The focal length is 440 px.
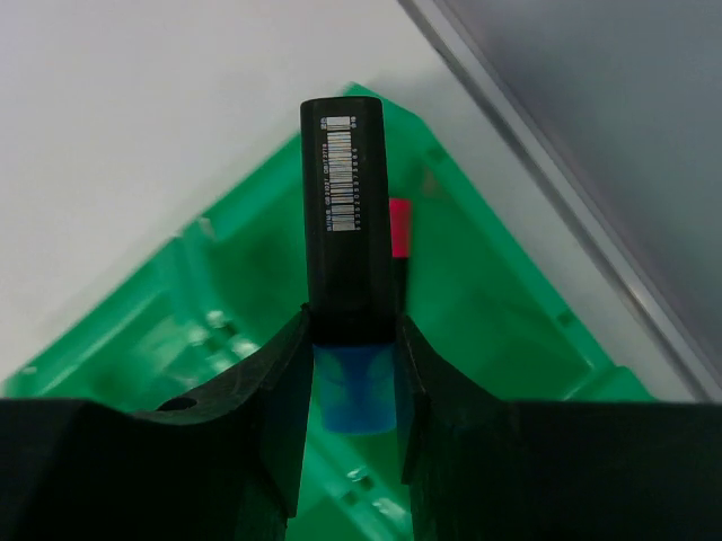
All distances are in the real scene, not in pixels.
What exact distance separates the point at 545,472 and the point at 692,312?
1.078 ft

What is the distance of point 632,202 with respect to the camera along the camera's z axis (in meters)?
0.267

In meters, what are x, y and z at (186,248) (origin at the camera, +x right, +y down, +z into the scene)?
(-0.089, -0.009, 0.213)

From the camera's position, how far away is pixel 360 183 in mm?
128

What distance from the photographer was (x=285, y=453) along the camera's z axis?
9.1 centimetres

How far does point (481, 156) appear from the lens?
25.9 cm

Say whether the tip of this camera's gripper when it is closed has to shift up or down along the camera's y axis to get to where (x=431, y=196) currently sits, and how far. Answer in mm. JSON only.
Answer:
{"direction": "up", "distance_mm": 56}

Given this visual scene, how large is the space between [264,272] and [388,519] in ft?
0.464

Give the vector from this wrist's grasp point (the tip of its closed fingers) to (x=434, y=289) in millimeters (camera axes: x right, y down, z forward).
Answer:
(43, -6, 112)

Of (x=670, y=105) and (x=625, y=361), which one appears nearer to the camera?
(x=670, y=105)

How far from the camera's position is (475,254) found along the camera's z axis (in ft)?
0.811

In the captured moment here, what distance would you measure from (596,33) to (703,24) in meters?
0.049

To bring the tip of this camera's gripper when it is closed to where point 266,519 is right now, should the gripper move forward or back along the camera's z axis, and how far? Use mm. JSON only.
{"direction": "back", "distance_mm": 69}

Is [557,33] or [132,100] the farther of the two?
[132,100]

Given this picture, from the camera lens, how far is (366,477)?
0.190 metres

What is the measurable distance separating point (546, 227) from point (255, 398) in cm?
22.8

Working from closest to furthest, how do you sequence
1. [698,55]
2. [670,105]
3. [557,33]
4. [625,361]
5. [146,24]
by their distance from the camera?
[698,55] → [670,105] → [557,33] → [146,24] → [625,361]

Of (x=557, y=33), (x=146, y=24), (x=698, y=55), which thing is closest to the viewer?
(x=698, y=55)

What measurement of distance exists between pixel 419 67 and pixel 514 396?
0.627 feet

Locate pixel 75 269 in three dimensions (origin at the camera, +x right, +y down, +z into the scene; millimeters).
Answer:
(-172, 2, 255)

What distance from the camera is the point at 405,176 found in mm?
243

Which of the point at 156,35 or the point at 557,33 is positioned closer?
the point at 557,33

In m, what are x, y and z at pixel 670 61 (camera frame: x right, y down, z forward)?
(0.123, -0.085, 0.180)

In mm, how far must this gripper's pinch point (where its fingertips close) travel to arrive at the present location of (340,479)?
83

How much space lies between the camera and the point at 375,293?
0.134 metres

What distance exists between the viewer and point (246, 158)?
253 mm
